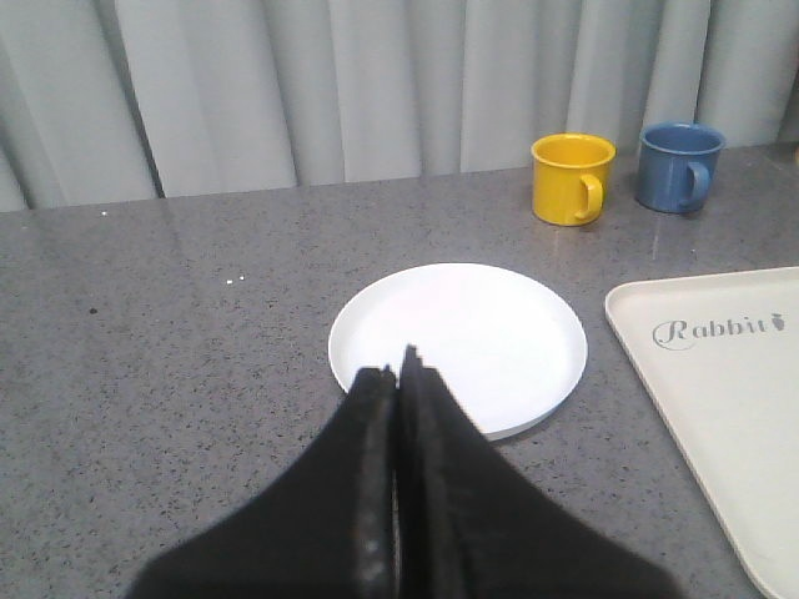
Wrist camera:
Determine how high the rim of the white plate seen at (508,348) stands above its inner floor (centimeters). 1.7 cm
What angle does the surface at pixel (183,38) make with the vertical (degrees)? 1°
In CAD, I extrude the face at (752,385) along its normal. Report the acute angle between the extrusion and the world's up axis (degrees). 3°
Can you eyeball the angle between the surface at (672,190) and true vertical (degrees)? 5°
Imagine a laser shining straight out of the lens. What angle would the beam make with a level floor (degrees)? 37°
